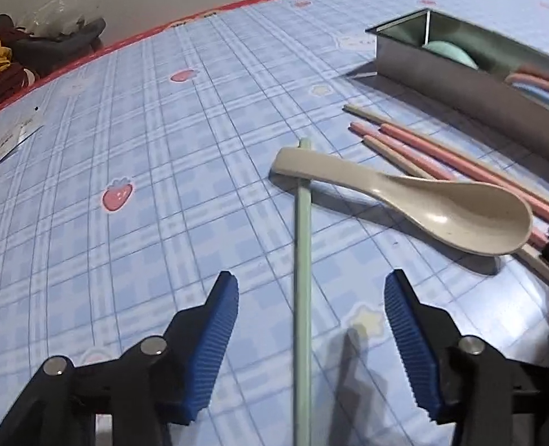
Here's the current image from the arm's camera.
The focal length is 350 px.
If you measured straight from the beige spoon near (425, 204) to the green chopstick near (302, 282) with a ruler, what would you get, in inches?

2.9 in

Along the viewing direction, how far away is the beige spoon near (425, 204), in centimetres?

16.5 cm

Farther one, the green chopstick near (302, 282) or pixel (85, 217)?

Pixel (85, 217)

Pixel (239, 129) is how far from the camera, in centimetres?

24.2 cm

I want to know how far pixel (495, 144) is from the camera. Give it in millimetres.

195 mm

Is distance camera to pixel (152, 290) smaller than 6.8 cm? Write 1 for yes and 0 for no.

0

